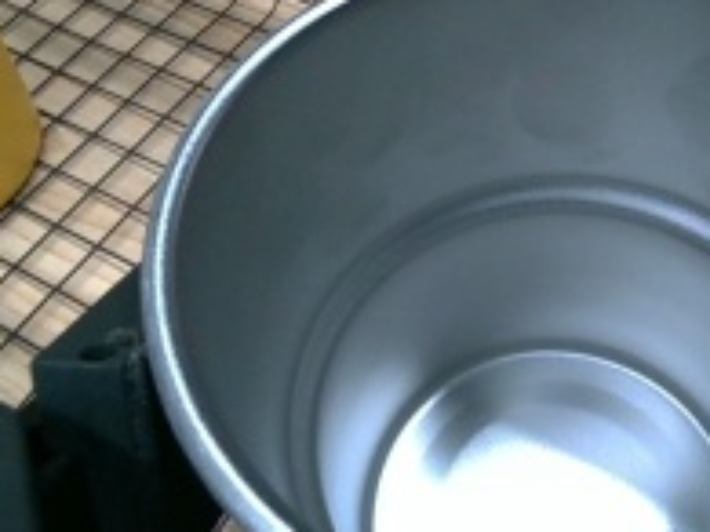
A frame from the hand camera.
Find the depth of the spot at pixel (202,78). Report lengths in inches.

8.8 in.

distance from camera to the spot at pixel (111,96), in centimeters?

22.3 cm.

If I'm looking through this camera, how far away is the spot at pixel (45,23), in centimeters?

24.2 cm.

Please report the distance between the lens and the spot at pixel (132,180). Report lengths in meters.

0.206 m.

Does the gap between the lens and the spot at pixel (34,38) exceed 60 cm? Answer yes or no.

No.

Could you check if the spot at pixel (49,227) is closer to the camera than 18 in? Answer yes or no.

Yes.

